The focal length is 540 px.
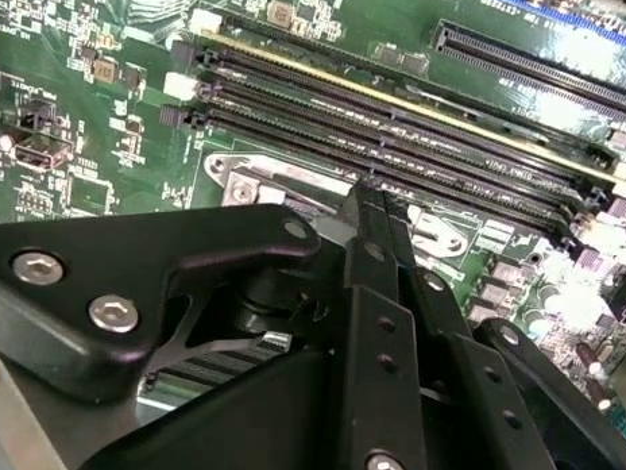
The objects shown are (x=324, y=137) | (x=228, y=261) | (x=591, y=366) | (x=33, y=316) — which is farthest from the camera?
(x=591, y=366)

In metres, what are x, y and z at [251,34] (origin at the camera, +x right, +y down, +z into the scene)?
(-0.020, -0.065, 0.175)

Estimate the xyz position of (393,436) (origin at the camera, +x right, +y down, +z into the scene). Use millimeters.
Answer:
(10, 26, 67)

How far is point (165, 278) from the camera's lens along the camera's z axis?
83 mm

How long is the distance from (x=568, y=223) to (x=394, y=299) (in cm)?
10.9

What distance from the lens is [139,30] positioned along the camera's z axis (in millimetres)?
180

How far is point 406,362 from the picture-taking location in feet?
0.273

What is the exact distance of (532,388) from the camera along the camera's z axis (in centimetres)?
10.3

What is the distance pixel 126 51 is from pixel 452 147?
11.6cm

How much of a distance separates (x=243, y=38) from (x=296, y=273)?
99 millimetres

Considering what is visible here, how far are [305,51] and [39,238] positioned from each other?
0.121m

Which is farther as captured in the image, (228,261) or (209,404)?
(228,261)

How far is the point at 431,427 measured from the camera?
83 millimetres

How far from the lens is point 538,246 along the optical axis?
20.2cm

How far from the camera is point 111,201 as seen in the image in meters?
0.210

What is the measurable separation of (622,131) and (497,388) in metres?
0.132

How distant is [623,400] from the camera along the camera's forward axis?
212 mm

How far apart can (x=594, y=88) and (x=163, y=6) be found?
5.47 inches

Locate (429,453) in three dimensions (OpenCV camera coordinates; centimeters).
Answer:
(1.7, 3.2, 7.8)

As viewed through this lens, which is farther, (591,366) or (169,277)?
(591,366)

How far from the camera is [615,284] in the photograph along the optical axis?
205 mm

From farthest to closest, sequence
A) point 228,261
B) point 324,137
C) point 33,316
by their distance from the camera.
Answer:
point 324,137 > point 228,261 > point 33,316

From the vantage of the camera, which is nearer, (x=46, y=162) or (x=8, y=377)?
(x=8, y=377)
